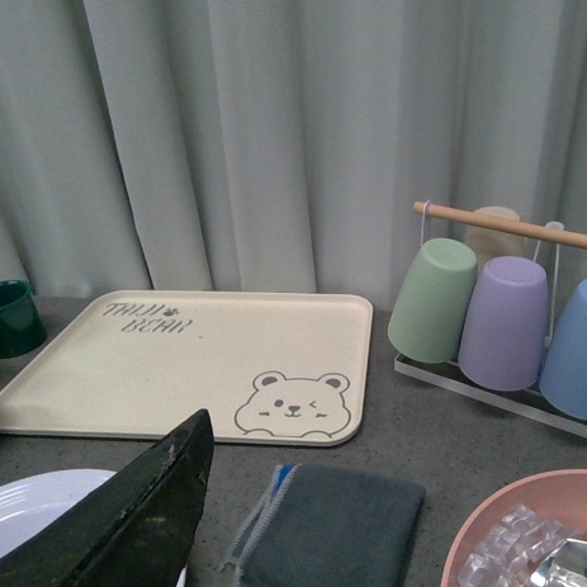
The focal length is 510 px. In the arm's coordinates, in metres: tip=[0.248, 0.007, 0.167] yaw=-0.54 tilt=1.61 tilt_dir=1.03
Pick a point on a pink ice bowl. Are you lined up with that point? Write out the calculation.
Pink ice bowl: pixel (479, 525)
Going straight down, the gripper lands: below the picture
Gap right in the picture ≈ 0.055 m
Gap up in the picture ≈ 0.136 m
Picture right, in the arm's axes = (cos(yaw), sin(yaw)) = (cos(-0.54), sin(-0.54)) = (0.858, -0.514)
Picture up, in the arm's axes = (-sin(yaw), cos(yaw)) = (0.514, 0.858)
Move = gap right · picture right + gap up · picture up = 0.055 · (0.858, -0.514) + 0.136 · (0.514, 0.858) = (0.117, 0.088) m
Target = tip + move = (0.248, 0.007) + (0.117, 0.088) = (0.365, 0.095) m
Distance to move = √(0.117² + 0.088²) = 0.146 m
Lined up (within 0.02 m)? 0.146 ≥ 0.02, so no
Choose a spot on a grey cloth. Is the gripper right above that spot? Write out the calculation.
Grey cloth: pixel (330, 536)
Going straight down, the gripper lands: below the picture
Gap right in the picture ≈ -0.046 m
Gap up in the picture ≈ 0.179 m
Picture right, in the arm's axes = (cos(yaw), sin(yaw)) = (cos(-0.54), sin(-0.54)) = (0.858, -0.514)
Picture up, in the arm's axes = (-sin(yaw), cos(yaw)) = (0.514, 0.858)
Move = gap right · picture right + gap up · picture up = -0.046 · (0.858, -0.514) + 0.179 · (0.514, 0.858) = (0.053, 0.177) m
Target = tip + move = (0.248, 0.007) + (0.053, 0.177) = (0.301, 0.184) m
Distance to move = √(0.053² + 0.177²) = 0.185 m
Lined up (within 0.02 m)? 0.185 ≥ 0.02, so no
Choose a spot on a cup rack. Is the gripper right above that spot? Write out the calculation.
Cup rack: pixel (555, 235)
Going straight down, the gripper lands: below the picture
Gap right in the picture ≈ 0.169 m
Gap up in the picture ≈ 0.389 m
Picture right, in the arm's axes = (cos(yaw), sin(yaw)) = (cos(-0.54), sin(-0.54)) = (0.858, -0.514)
Picture up, in the arm's axes = (-sin(yaw), cos(yaw)) = (0.514, 0.858)
Move = gap right · picture right + gap up · picture up = 0.169 · (0.858, -0.514) + 0.389 · (0.514, 0.858) = (0.345, 0.247) m
Target = tip + move = (0.248, 0.007) + (0.345, 0.247) = (0.593, 0.254) m
Distance to move = √(0.345² + 0.247²) = 0.424 m
Lined up (within 0.02 m)? 0.424 ≥ 0.02, so no
